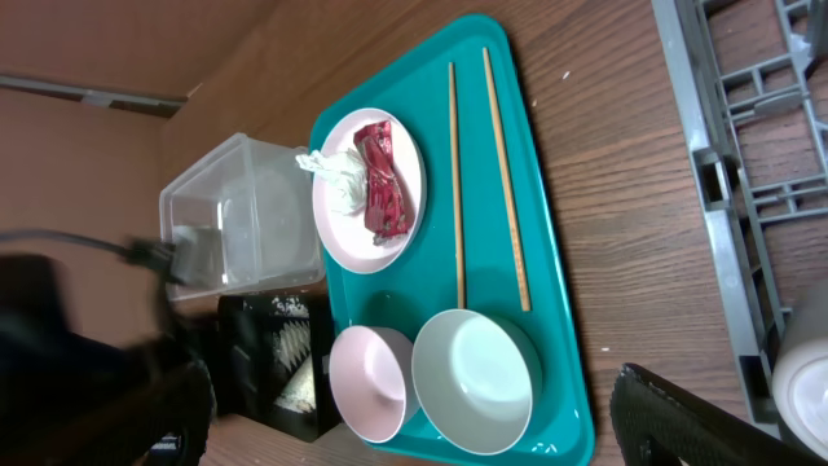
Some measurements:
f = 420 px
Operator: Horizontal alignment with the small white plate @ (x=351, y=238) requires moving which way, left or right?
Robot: Left
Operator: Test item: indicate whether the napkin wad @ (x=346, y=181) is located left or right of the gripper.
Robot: Left
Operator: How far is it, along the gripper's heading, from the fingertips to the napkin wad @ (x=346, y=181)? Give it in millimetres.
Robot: About 380 millimetres
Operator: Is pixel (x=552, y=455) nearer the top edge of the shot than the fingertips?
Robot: No
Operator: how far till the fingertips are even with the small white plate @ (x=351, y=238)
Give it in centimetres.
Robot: About 38.9 centimetres
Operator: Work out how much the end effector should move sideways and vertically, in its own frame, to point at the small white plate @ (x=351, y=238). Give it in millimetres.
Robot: Left by 75 millimetres / down by 149 millimetres
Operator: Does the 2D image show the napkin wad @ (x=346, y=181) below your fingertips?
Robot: No
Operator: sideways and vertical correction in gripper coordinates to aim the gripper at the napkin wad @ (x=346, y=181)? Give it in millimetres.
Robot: Left by 75 millimetres / down by 74 millimetres
